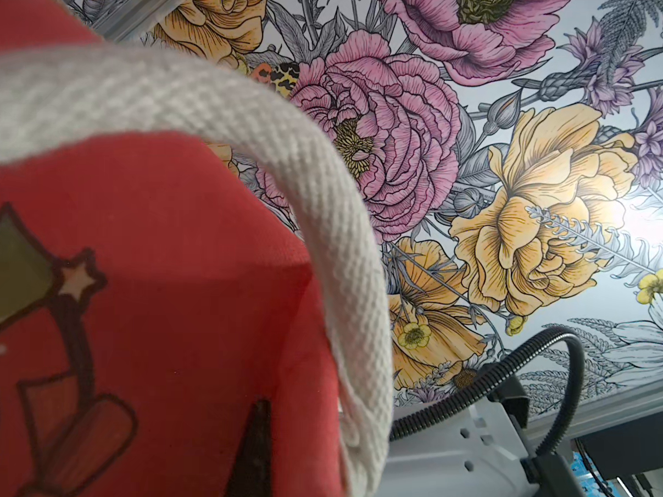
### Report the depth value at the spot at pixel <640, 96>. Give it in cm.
63.7

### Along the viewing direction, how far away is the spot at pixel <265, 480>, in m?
0.074

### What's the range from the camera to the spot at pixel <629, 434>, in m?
0.924

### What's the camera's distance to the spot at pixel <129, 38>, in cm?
56.1

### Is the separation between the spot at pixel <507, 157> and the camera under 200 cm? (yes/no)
yes

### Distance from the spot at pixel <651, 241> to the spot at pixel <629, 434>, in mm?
433

